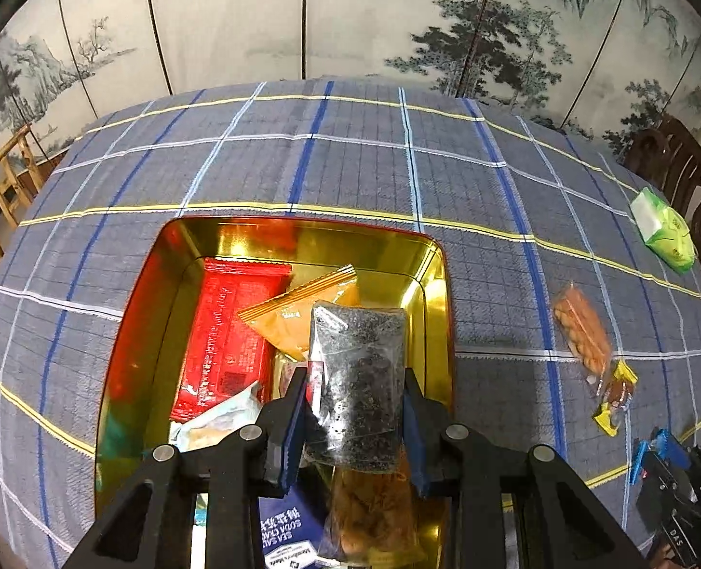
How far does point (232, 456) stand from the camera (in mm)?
63

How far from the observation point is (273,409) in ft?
0.280

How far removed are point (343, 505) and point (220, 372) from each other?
3.86 inches

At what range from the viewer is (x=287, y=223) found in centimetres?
16.9

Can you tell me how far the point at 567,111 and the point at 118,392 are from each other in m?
1.365

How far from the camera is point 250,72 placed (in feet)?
2.456

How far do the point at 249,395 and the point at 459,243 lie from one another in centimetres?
18.9

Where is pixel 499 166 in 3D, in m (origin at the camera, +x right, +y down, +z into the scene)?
(0.170, -0.138, 0.291)

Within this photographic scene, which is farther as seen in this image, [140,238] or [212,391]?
[140,238]

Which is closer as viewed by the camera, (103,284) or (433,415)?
(433,415)

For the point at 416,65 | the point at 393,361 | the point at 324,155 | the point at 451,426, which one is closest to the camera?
the point at 451,426

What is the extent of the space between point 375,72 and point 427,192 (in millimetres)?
766

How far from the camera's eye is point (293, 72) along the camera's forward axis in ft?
2.493

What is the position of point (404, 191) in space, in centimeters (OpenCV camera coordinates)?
(4.8, -8.3, 25.3)

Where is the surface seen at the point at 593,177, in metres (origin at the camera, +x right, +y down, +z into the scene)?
(0.381, -0.178, 0.330)

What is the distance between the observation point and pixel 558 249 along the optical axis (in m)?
0.239

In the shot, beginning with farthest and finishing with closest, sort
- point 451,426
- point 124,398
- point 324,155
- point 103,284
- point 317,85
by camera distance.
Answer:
point 317,85 > point 324,155 > point 103,284 > point 124,398 > point 451,426

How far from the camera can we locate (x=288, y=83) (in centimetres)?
36.5

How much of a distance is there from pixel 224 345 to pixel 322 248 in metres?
0.085

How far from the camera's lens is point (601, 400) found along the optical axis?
167mm

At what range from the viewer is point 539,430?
0.157m

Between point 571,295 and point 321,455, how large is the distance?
22.0cm

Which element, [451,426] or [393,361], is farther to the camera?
[393,361]
